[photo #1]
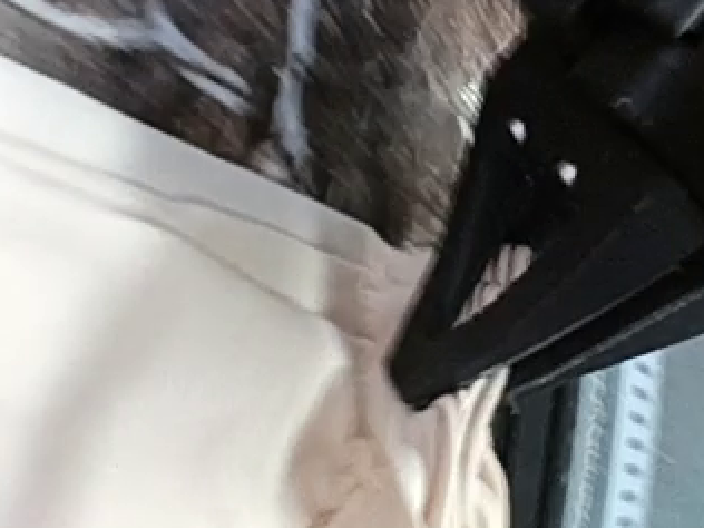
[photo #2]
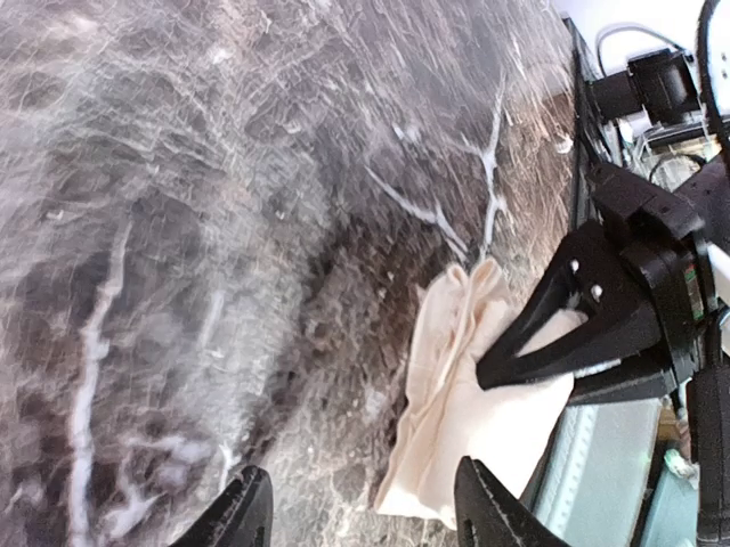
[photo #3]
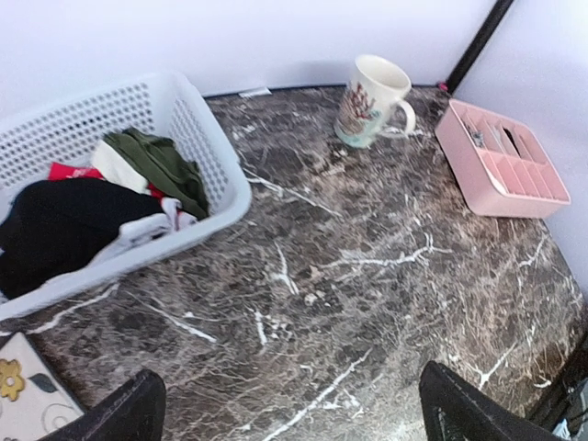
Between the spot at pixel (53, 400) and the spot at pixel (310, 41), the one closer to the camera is the spot at pixel (53, 400).
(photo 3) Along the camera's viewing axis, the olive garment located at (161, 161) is 36.7 centimeters out.
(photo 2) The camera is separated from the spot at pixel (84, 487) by 8.1 centimeters.
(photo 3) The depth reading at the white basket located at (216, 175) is 33.6 centimeters.
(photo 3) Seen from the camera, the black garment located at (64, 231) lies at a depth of 30.7 centimeters.
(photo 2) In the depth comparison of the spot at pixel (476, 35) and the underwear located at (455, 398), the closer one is the underwear located at (455, 398).
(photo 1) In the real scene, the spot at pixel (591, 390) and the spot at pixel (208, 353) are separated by 16.5 centimeters, point to point.
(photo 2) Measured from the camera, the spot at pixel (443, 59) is 20.6 centimeters away.
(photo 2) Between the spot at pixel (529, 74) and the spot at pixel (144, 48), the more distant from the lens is the spot at pixel (529, 74).
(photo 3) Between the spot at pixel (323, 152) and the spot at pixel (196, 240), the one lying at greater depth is the spot at pixel (323, 152).
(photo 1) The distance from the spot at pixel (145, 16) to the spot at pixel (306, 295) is 7.5 centimeters.
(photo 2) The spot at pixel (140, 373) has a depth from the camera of 9.8 centimeters.
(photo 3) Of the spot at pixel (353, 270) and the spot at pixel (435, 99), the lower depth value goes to the spot at pixel (353, 270).
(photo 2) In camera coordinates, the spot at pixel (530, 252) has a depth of 24.0 centimeters.
